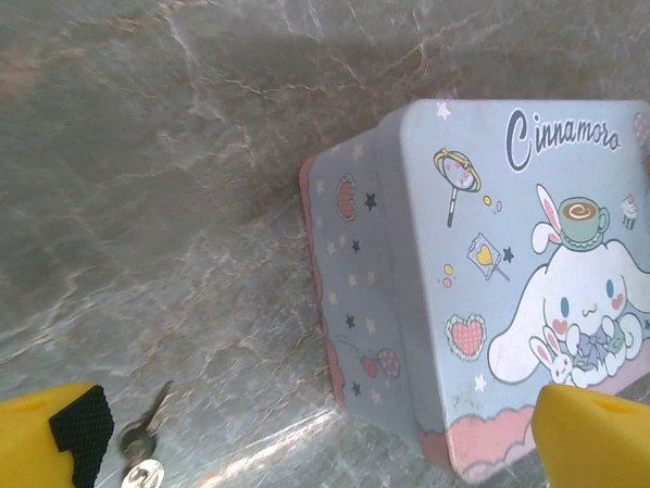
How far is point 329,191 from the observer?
174mm

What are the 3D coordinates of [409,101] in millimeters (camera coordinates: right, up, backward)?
(46, 78, -236)

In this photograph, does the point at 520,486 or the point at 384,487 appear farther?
the point at 520,486

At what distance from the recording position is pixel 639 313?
0.20 m

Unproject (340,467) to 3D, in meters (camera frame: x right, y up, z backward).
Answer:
(0.007, -0.106, -0.202)

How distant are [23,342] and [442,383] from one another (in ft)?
0.46

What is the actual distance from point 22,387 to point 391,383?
0.13 meters

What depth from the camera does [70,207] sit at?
151mm

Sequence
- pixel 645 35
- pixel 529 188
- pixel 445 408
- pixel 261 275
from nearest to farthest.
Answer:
1. pixel 445 408
2. pixel 529 188
3. pixel 261 275
4. pixel 645 35

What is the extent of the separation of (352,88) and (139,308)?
0.14 m

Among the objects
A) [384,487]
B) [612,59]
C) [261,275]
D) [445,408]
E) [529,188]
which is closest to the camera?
[445,408]

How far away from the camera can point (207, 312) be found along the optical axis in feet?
0.57

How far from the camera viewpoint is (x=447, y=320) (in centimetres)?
13.9

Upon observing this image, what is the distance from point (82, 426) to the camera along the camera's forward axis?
0.274 ft

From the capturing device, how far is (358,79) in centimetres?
21.9

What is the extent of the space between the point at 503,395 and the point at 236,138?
0.475ft

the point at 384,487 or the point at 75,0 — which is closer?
the point at 75,0

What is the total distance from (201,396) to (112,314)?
0.158ft

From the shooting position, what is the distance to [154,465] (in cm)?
16.0

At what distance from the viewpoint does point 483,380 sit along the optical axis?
0.14 meters

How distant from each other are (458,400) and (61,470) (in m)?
0.11

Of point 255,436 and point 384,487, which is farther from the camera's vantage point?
point 384,487

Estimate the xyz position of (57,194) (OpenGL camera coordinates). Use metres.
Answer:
(-0.095, 0.018, -0.149)
